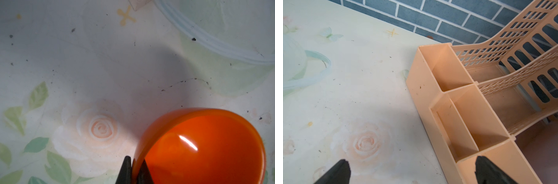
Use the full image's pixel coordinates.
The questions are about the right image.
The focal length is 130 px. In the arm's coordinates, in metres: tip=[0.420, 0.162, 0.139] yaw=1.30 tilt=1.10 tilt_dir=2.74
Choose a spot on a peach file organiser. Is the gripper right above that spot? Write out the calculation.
Peach file organiser: at (473, 98)
Where the gripper would land: (390, 175)
Error right in the image ≈ 0.110 m
Error up in the image ≈ 0.092 m
Image right, in the arm's axes = (cos(yaw), sin(yaw)) = (cos(1.30), sin(1.30)) = (0.267, 0.964)
Image up, in the arm's axes = (-sin(yaw), cos(yaw)) = (-0.964, 0.267)
Move = error right × image right + error up × image up = 0.110 × (0.267, 0.964) + 0.092 × (-0.964, 0.267) = (-0.059, 0.131) m
New position = tip + move = (0.420, 0.162) + (-0.059, 0.131) = (0.361, 0.293) m
Length of the move = √((-0.059)² + 0.131²) = 0.144 m
Lined up (within 0.02 m)? 0.144 ≥ 0.02, so no
